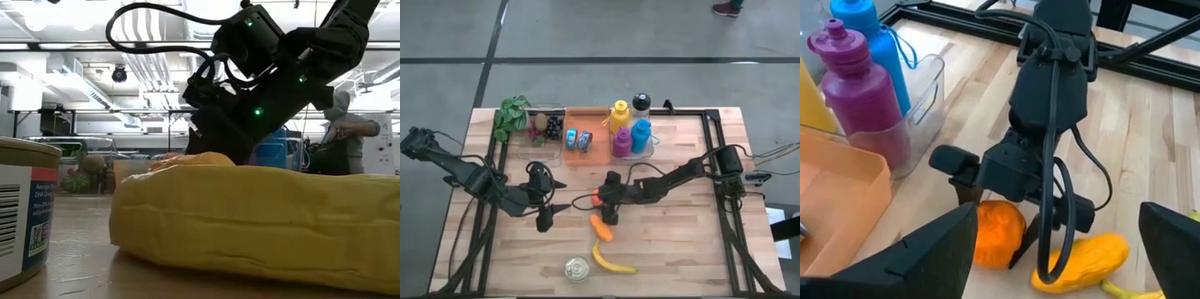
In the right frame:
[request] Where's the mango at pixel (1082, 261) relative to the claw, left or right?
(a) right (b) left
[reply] (a) right
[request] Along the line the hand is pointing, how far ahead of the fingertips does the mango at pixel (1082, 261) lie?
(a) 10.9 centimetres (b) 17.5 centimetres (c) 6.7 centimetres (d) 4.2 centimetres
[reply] (b) 17.5 centimetres
